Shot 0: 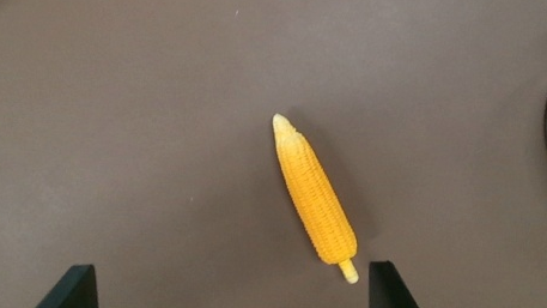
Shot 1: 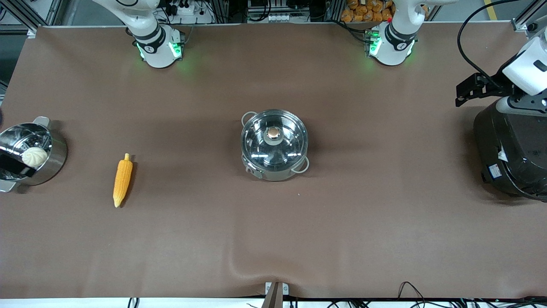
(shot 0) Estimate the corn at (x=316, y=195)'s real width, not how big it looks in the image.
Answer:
That'd be about 1.9 inches.
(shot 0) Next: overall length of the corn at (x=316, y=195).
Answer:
Best guess, 8.5 inches.
